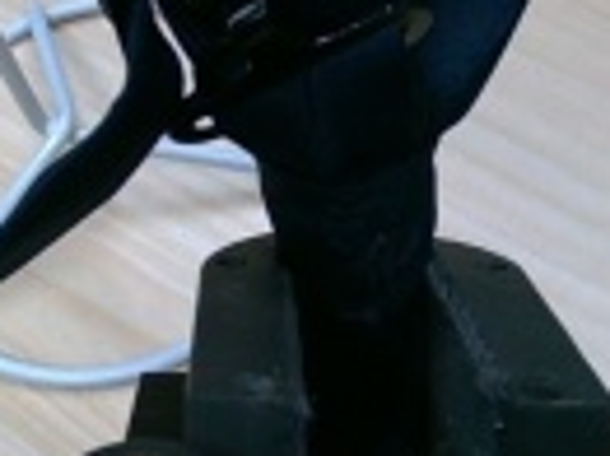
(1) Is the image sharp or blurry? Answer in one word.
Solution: Blurry
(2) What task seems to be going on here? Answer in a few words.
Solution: Gripping a dark fabric-like item
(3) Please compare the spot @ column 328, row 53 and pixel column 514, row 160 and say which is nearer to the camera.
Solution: the spot @ column 328, row 53
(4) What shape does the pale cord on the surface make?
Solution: It curves into loose loops.
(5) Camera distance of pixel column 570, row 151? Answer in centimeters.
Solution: around 31cm
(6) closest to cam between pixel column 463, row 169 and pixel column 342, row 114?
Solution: pixel column 342, row 114
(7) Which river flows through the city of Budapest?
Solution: The Danube flows through Budapest.
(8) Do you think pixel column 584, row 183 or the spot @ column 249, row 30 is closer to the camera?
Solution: the spot @ column 249, row 30
